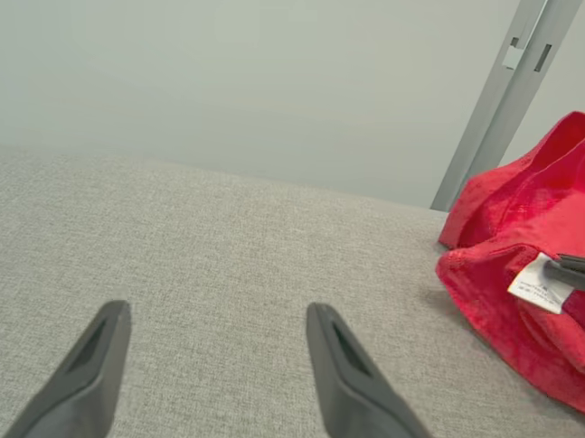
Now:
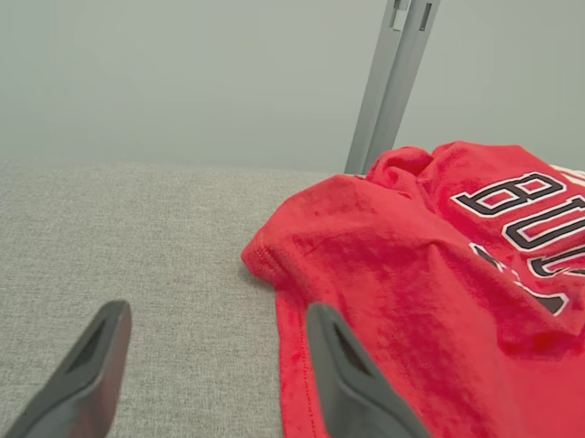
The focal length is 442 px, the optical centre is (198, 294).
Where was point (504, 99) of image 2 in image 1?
out of view
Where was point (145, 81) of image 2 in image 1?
[243, 92]
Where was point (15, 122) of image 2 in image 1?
[113, 118]
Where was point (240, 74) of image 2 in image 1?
[339, 95]
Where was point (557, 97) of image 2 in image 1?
out of view
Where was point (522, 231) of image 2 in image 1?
out of view
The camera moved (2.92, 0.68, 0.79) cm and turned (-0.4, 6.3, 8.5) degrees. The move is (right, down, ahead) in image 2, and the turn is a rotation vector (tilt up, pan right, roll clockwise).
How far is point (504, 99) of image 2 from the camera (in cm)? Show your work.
Same point in image 1: out of view, so can't triangulate
Depth by eye ≈ 67.4 cm
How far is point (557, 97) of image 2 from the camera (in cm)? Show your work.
Same point in image 1: out of view, so can't triangulate
Depth by eye ≈ 67.0 cm
